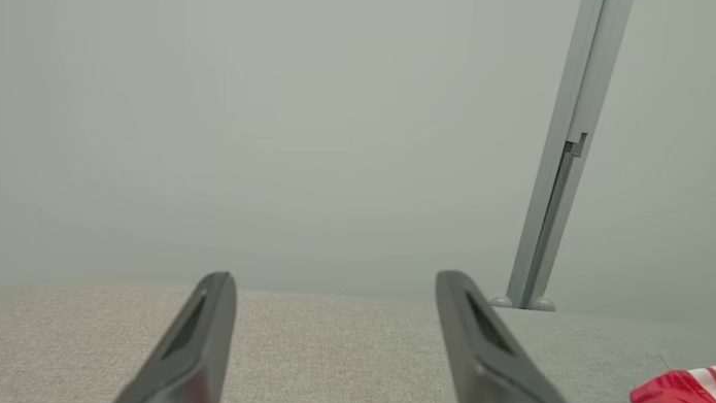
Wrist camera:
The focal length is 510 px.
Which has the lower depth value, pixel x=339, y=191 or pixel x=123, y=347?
Looking at pixel x=339, y=191 and pixel x=123, y=347, the camera sits closer to pixel x=123, y=347.
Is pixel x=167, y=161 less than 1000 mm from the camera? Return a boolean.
True
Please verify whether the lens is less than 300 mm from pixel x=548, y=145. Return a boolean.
False
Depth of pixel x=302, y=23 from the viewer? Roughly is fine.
Pixel x=302, y=23 appears at a camera distance of 649 mm.
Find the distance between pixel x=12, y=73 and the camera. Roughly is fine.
From where the picture was taken, pixel x=12, y=73 is about 641 mm away.
